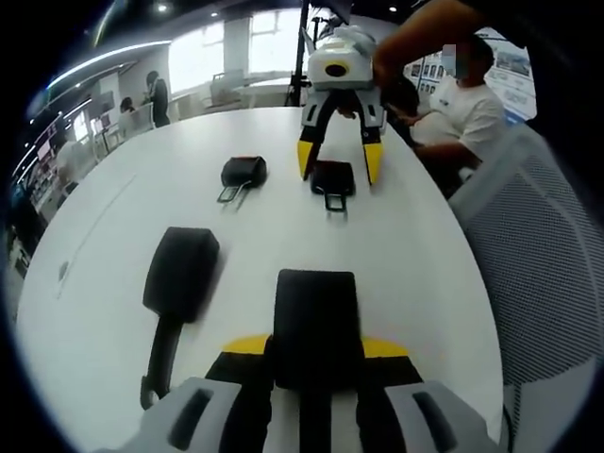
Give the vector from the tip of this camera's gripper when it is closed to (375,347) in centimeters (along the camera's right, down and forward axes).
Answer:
(2.9, -0.6, -2.7)

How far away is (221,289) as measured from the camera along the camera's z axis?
148 mm

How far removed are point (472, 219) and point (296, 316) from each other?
261 millimetres

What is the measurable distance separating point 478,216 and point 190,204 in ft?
1.24

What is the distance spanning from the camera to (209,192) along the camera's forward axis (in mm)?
234

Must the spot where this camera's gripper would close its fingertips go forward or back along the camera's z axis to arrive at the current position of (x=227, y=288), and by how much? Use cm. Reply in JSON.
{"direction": "forward", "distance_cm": 3.4}

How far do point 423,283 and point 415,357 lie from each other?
0.07 meters

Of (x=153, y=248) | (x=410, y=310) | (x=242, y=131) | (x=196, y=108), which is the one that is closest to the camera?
(x=410, y=310)

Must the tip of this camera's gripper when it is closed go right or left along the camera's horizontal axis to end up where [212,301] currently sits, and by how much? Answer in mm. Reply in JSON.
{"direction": "left", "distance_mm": 81}

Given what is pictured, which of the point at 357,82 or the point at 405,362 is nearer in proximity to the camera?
the point at 405,362

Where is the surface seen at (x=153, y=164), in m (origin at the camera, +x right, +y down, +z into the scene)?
(-0.345, -0.175, 0.313)

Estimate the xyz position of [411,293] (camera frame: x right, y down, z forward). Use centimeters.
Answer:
(8.6, 4.2, 15.3)

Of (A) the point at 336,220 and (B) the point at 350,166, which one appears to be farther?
(B) the point at 350,166

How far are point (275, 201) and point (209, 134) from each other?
369 millimetres

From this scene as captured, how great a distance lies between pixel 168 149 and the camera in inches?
14.45

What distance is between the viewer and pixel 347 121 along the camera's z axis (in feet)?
1.62

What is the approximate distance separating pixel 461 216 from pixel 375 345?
0.804 feet

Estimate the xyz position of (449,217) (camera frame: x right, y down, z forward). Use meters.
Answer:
(0.189, -0.037, 0.226)

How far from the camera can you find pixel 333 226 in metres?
0.20

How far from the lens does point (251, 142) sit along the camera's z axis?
1.144ft

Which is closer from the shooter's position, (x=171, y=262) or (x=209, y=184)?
(x=171, y=262)

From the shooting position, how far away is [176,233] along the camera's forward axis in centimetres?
14.6

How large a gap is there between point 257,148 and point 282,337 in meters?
0.33

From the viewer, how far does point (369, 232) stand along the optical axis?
19.7 cm

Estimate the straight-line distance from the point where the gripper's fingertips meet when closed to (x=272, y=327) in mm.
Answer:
35

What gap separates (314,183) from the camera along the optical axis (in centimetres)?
22.2

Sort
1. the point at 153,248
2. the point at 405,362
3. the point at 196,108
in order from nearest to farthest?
1. the point at 405,362
2. the point at 153,248
3. the point at 196,108
